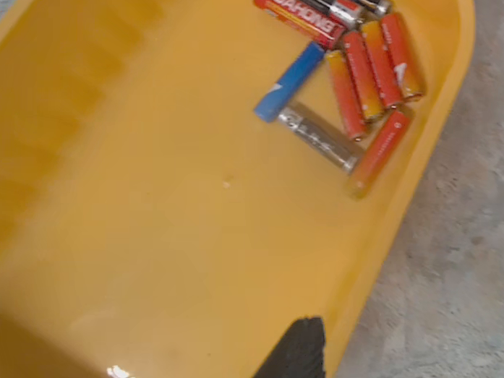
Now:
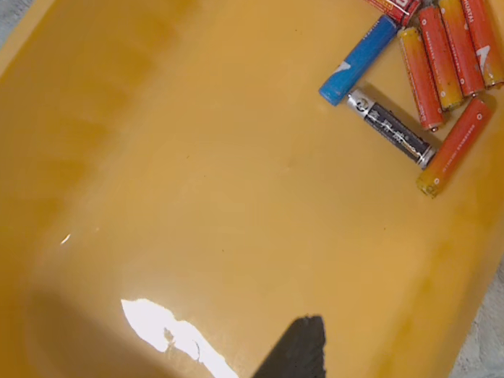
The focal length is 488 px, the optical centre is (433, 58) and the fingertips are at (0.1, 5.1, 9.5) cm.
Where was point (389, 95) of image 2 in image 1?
[317, 111]
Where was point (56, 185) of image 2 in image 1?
[8, 206]
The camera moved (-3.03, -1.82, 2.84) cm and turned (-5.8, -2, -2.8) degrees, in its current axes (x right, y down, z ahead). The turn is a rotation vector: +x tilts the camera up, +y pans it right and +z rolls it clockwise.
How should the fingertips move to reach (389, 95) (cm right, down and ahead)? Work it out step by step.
Match in image 1: (317, 111)
Lens distortion: small
With the camera's turn undone = (317, 111) rotated by (5.8, 2, 2.8) degrees = (334, 56)
Parallax in x = 334 - 389 = -55 px
Pixels from centre = 334 - 433 = -99 px
Depth = (focal length * move right - pixels from centre * move ahead) / parallax = (488 * (-3.03) - (-99) * 2.84) / (-55) = (-1478.64 - (-281.16)) / (-55) = -1197.48 / (-55) = 21.8 cm
Right of the camera ≈ -1.9 cm
Down from the camera ≈ 1.5 cm
Offset = (right, down, depth) - fingertips = (-1.9, 1.5, 21.8) - (0.1, 5.1, 9.5) = (-2.0, -3.6, 12.3) cm
Between the fingers? no
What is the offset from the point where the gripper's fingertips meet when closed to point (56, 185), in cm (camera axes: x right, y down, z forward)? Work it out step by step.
Match in image 1: (8, 206)
Lens distortion: small
With the camera's turn undone = (8, 206) rotated by (5.8, 2, 2.8) degrees = (41, 131)
Parallax in y = 131 - 185 = -54 px
Pixels from centre = 131 - 58 = 73 px
Depth = (focal length * move down - pixels from centre * move ahead) / parallax = (488 * (-1.82) - 73 * 2.84) / (-54) = (-888.16 - 207.32) / (-54) = -1095.48 / (-54) = 20.3 cm
Right of the camera ≈ -15.7 cm
Down from the camera ≈ 4.9 cm
Offset = (right, down, depth) - fingertips = (-15.7, 4.9, 20.3) - (0.1, 5.1, 9.5) = (-15.8, -0.2, 10.8) cm
Between the fingers? no
